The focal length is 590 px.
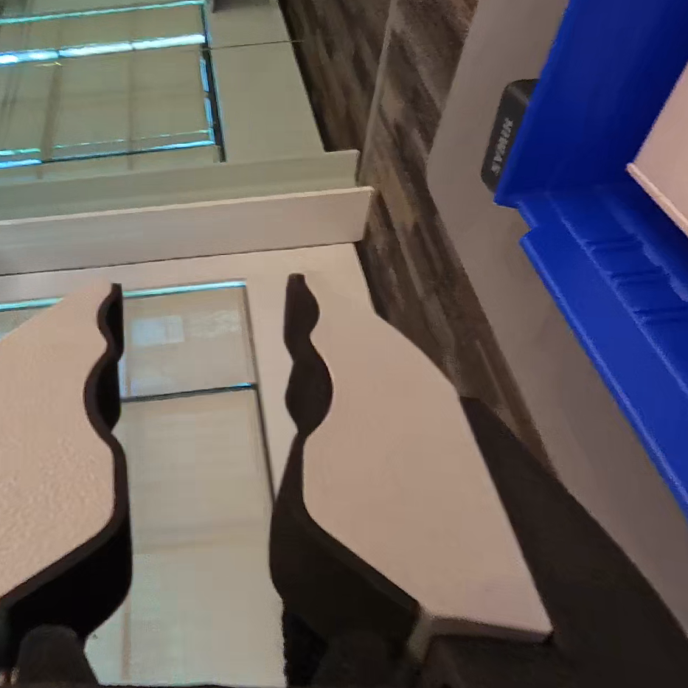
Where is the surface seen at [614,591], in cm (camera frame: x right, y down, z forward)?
(2.8, 2.7, 7.5)

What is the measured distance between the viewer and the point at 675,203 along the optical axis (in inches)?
11.95

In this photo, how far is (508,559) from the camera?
76mm

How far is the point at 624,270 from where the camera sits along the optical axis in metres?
0.319

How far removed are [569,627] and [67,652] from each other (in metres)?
0.052

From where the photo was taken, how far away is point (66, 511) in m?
0.068

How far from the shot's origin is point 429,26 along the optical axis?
246.7 centimetres

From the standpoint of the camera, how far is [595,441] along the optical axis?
1.559ft

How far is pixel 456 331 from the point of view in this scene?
8.340 ft

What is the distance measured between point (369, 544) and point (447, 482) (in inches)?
0.63

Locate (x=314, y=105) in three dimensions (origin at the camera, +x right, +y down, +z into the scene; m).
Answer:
(-0.282, -1.879, 4.645)

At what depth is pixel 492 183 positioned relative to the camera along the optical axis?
442 mm

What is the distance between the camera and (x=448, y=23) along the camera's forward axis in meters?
2.290

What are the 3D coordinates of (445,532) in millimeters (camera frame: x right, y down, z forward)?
(11, 22, 77)
